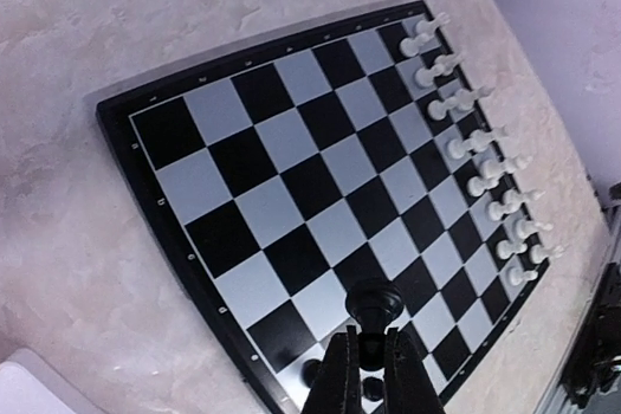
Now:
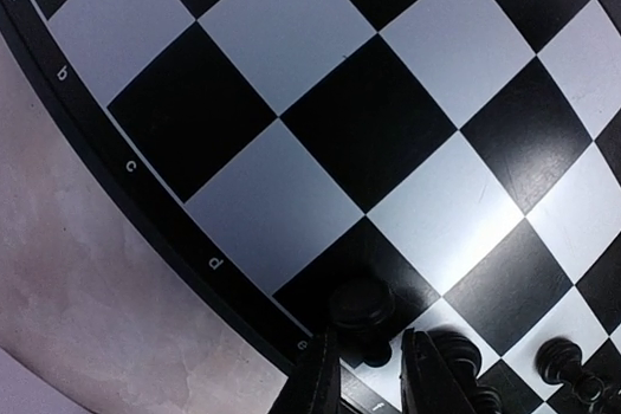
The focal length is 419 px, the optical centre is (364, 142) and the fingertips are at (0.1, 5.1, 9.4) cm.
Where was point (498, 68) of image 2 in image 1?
[350, 244]
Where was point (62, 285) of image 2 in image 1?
[105, 316]
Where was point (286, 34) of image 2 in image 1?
[269, 215]
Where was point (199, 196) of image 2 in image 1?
[221, 278]
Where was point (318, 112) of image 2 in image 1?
[277, 251]
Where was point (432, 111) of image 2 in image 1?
[322, 258]
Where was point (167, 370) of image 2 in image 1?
[161, 378]
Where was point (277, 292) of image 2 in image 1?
[248, 328]
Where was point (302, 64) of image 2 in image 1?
[274, 229]
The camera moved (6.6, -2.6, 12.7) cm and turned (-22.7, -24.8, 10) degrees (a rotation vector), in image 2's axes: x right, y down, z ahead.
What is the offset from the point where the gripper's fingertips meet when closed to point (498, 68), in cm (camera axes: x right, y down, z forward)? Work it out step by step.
In image 1: (350, 244)
Lens distortion: too large to triangulate
Estimated depth ≈ 10.5 cm
Right of the camera ≈ 3.5 cm
Down from the camera ≈ -2.0 cm
Offset = (right, down, depth) - fingertips = (3.5, -2.0, 10.5) - (0.1, 5.1, 9.4) = (3.4, -7.1, 1.1) cm
If I closed now, would that point be between the fingertips? no
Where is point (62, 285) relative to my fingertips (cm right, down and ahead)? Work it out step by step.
In image 1: (105, 316)
Lens distortion: significant, but it mostly cancels in the depth
Corrected for the turn = (105, 316) rotated by (22.7, 24.8, -10) degrees = (338, 148)
Disparity in x = 338 - 62 = 276 px
Pixels from centre = 338 - 364 = -26 px
Depth = (focal length · move right - pixels from centre · move ahead) / disparity = (419 · 6.6 - (-26) · 12.7) / 276 = (2765.4 - (-330.2)) / 276 = 3095.6 / 276 = 11.2 cm
Right of the camera ≈ -10.4 cm
Down from the camera ≈ 4.9 cm
Offset = (right, down, depth) - fingertips = (-10.4, 4.9, 11.2) - (0.1, 5.1, 9.4) = (-10.5, -0.2, 1.8) cm
If I closed now, would that point be between the fingertips? no
